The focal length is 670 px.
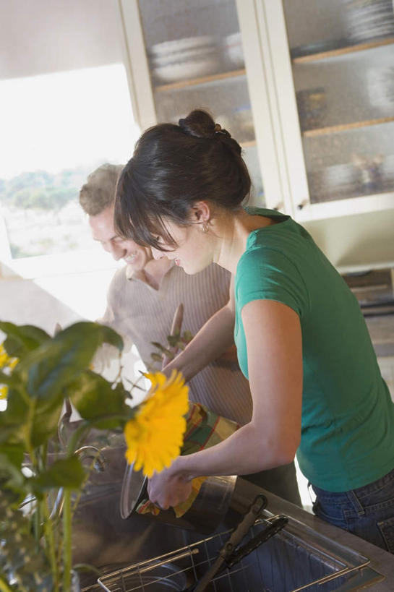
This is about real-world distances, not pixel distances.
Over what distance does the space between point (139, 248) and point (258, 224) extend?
68 centimetres

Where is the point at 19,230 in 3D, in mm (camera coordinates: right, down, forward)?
(-875, -321, 3322)

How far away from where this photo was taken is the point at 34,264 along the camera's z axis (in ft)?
10.8

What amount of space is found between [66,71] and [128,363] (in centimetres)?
139

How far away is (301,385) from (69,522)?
1.36 ft

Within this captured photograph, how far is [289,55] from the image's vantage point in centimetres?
255

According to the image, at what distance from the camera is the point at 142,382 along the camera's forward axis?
2730mm

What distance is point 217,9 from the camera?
2617 mm

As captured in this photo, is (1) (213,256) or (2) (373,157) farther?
(2) (373,157)

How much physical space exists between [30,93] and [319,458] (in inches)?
105

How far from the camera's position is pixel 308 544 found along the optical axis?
92 cm

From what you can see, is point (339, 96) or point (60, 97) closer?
point (339, 96)

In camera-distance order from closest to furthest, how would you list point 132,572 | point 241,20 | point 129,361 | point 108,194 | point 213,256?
point 132,572 → point 213,256 → point 108,194 → point 241,20 → point 129,361

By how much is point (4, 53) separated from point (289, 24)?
1385 millimetres

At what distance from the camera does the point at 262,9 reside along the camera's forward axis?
2545mm

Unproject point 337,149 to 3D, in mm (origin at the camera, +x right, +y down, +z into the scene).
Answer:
(549, -572, 2621)

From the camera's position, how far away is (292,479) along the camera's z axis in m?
1.47

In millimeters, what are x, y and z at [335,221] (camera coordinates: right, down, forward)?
(619, -332, 3000)

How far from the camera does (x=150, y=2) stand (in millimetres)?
2662

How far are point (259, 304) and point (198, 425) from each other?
0.24 metres

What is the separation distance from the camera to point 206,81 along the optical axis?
2705 mm

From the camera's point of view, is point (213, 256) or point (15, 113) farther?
point (15, 113)

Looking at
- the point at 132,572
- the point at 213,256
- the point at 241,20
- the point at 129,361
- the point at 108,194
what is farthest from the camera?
the point at 129,361
